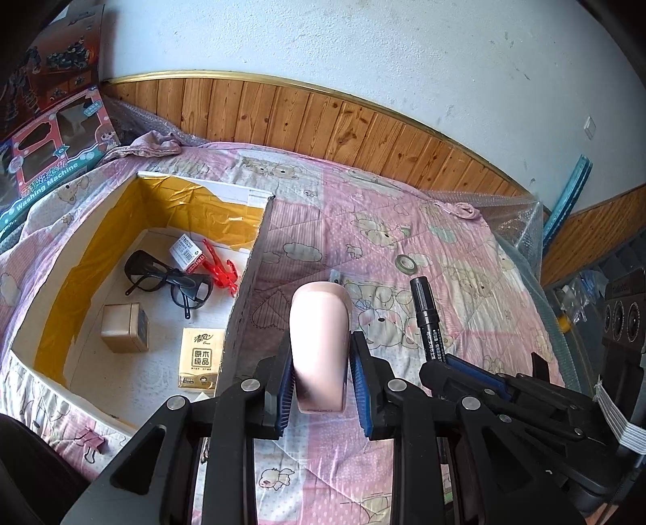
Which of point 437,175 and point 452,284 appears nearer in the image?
point 452,284

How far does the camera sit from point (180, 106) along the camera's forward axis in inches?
20.09

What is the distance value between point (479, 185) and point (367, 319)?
2.401ft

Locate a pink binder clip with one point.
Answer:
(93, 440)

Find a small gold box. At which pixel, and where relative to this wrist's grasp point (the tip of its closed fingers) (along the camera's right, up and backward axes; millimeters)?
(122, 327), offset (-222, -25, -74)

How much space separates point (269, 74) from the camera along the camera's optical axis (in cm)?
48.7

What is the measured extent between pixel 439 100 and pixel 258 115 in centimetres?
52.4

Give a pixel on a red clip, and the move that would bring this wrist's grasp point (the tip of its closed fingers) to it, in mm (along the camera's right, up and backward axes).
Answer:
(220,270), offset (-148, 39, -206)

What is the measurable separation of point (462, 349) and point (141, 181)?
23.69 inches

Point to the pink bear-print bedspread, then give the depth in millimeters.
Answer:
[403,225], 587 millimeters

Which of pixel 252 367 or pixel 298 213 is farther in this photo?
pixel 298 213

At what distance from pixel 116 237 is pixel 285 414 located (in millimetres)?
356

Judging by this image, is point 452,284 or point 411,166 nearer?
point 452,284

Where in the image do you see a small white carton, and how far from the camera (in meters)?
(186, 252), 0.319 meters

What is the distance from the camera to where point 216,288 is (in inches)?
13.04

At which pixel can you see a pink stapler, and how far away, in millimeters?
(319,343), 92 millimeters

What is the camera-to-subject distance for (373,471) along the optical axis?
223 mm

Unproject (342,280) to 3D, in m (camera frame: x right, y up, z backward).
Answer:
(0.034, -0.011, -0.417)

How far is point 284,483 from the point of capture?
19.1 centimetres

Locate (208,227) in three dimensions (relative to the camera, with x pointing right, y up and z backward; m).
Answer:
(-0.180, 0.072, -0.355)

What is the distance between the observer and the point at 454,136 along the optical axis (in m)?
0.61

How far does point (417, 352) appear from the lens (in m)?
0.36

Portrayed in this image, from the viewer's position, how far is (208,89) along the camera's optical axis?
1.609 ft
